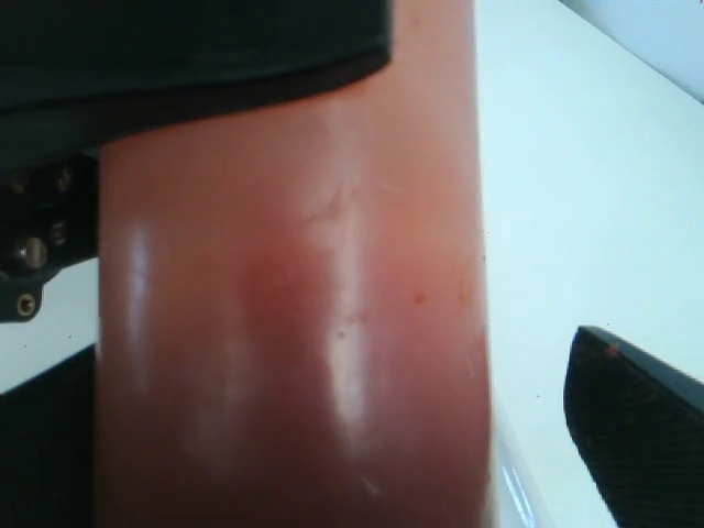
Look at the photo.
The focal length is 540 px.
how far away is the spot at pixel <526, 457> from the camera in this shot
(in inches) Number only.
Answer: 10.6
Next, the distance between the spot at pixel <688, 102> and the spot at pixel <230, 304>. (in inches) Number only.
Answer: 18.1
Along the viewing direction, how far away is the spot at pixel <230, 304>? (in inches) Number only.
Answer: 2.6
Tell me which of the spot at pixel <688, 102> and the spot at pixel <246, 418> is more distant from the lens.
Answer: spot at pixel <688, 102>
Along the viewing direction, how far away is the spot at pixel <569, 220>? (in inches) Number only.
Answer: 14.1
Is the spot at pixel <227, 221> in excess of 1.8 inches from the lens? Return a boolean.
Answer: true
